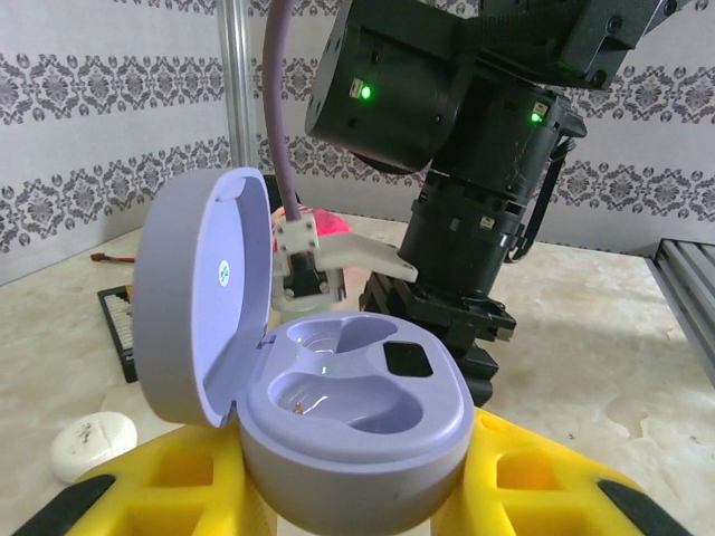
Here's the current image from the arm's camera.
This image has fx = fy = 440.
the spot at pixel (120,379) observed depth (millimeters): 354
the spot at pixel (407,236) camera distance (millimeters): 246
camera-to-spot at pixel (207,200) distance (millimeters): 61
